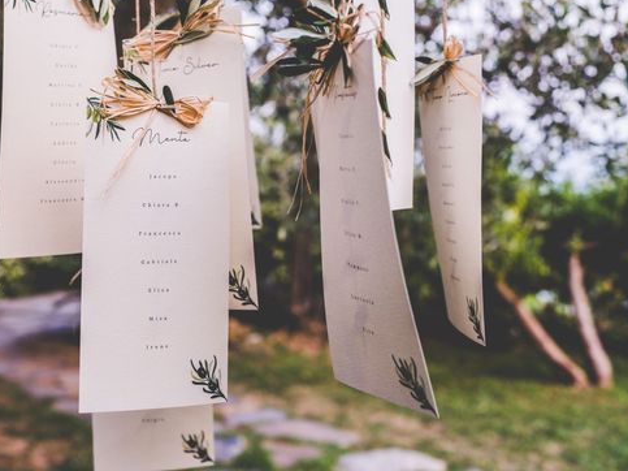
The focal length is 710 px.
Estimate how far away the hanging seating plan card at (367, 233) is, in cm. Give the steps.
Edge pixels: (367, 41), (435, 416)
True size ~ 35.1 cm
Size in the image = sqrt((435 - 367)**2 + (416 - 41)**2) = 381 px
Distance from the camera = focal length * true size / size in the image = 710 * 35.1 / 381 = 65.4 cm
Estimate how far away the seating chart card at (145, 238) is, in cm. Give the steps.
Edge pixels: (155, 113), (153, 410)
True size ~ 29.0 cm
Size in the image = sqrt((155 - 153)**2 + (410 - 113)**2) = 297 px
Distance from the camera = focal length * true size / size in the image = 710 * 29.0 / 297 = 69.3 cm
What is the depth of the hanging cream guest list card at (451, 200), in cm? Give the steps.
Edge pixels: (462, 56), (466, 337)
True size ~ 30.2 cm
Size in the image = sqrt((466 - 462)**2 + (337 - 56)**2) = 281 px
Distance from the camera = focal length * true size / size in the image = 710 * 30.2 / 281 = 76.3 cm
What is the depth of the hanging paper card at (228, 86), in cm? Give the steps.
Edge pixels: (224, 6), (253, 309)
True size ~ 35.5 cm
Size in the image = sqrt((253 - 224)**2 + (309 - 6)**2) = 304 px
Distance from the camera = focal length * true size / size in the image = 710 * 35.5 / 304 = 82.9 cm
